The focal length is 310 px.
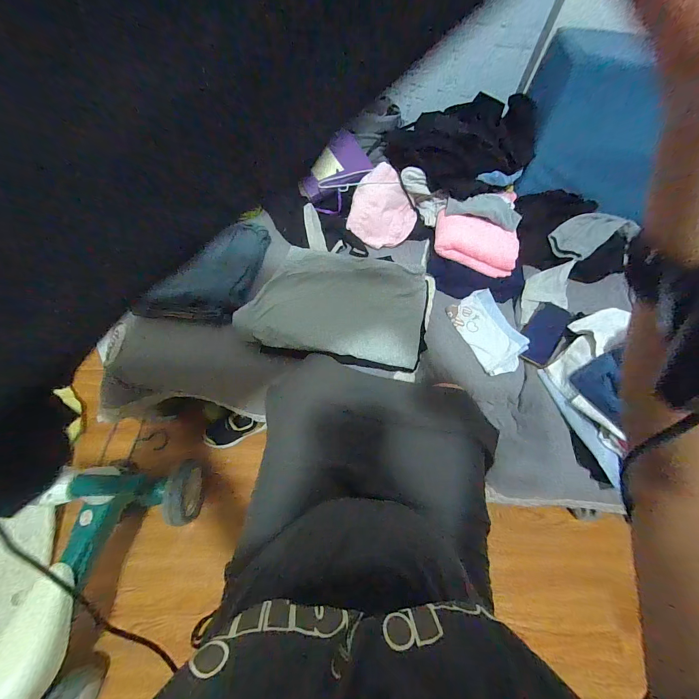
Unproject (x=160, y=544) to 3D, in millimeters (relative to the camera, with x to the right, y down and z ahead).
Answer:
(-500, 516, 829)

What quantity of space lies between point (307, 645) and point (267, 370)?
0.478 metres

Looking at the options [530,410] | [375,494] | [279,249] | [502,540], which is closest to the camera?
[375,494]

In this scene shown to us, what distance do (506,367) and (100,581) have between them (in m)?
1.076

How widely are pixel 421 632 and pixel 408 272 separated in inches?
22.75

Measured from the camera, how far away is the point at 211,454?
2.948 ft

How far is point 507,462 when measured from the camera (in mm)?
681

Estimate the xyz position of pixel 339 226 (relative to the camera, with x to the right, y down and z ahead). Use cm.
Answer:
(-2.4, -29.7, 76.2)

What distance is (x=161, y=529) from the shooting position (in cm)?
84.6

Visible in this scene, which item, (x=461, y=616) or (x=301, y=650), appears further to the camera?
(x=461, y=616)

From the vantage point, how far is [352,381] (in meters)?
0.595

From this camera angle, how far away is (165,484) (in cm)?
73.8

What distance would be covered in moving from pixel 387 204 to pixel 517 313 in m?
0.396

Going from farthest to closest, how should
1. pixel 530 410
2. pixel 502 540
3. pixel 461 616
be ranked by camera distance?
pixel 502 540 → pixel 530 410 → pixel 461 616

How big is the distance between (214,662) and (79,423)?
3.334ft

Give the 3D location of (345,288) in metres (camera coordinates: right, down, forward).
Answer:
(-0.008, -0.127, 0.660)

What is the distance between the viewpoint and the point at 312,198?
0.745m

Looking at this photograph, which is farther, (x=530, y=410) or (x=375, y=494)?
(x=530, y=410)

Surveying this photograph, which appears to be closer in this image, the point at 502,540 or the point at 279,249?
the point at 279,249

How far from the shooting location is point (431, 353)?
2.176ft

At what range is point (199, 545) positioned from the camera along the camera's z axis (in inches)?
33.58

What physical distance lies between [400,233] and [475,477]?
55.3 cm

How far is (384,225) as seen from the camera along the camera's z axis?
2.426 ft
